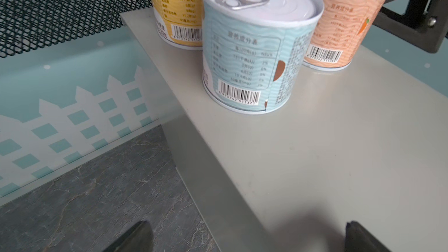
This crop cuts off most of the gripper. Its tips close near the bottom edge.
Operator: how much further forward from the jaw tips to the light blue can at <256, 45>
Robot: 5.1 centimeters
